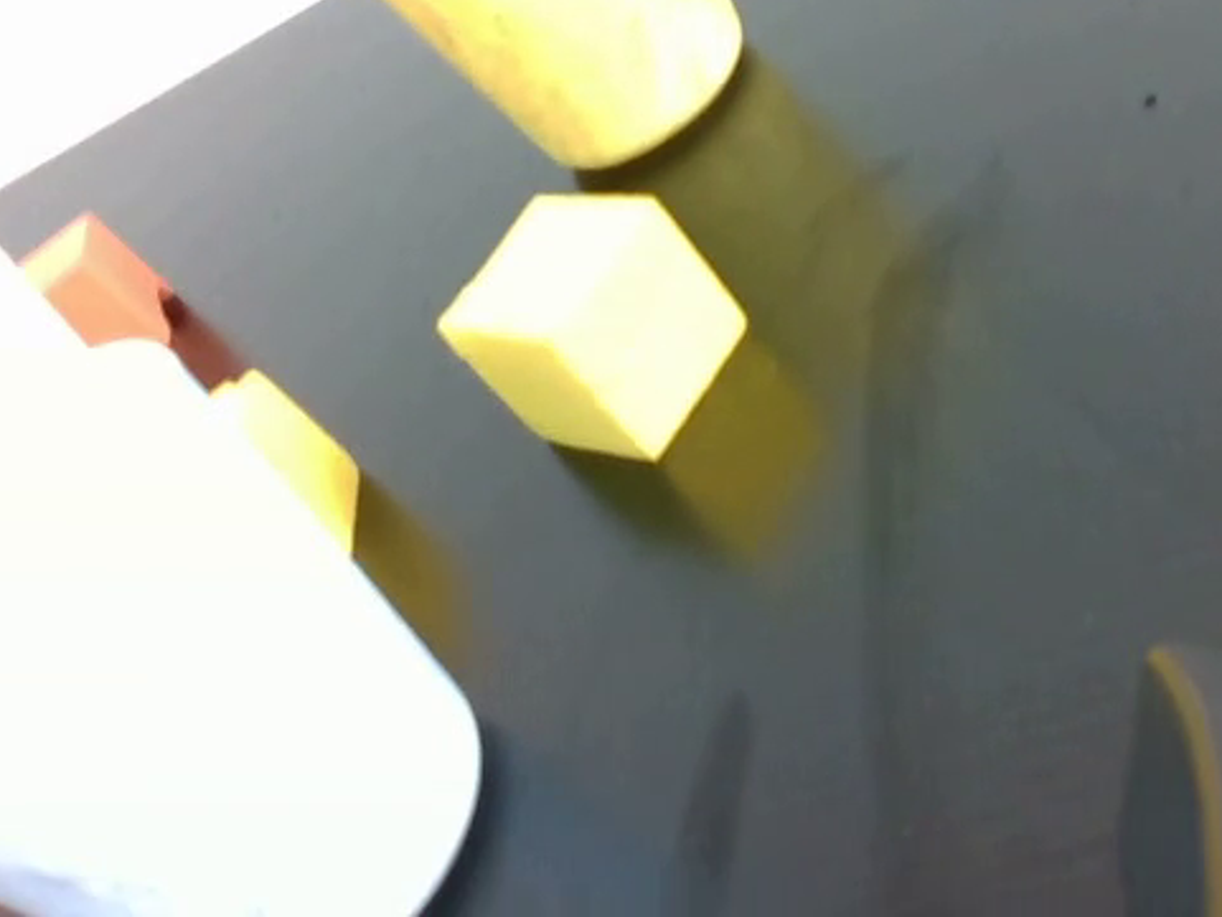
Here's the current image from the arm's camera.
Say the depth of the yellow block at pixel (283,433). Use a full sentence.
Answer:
Judging by eye, the yellow block at pixel (283,433) is 0.289m from the camera.
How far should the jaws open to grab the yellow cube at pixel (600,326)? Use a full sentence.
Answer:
The real-world width of the yellow cube at pixel (600,326) is close to 0.042m.
